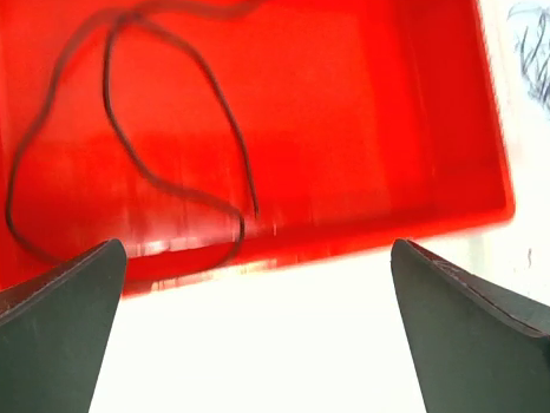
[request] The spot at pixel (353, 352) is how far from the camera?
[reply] Approx. 428mm
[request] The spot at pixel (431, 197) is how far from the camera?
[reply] Approx. 484mm
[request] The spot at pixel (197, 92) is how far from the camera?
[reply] Approx. 382mm
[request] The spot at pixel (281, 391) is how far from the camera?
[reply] Approx. 391mm
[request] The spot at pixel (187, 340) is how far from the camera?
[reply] Approx. 358mm
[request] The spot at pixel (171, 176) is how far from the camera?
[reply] Approx. 364mm
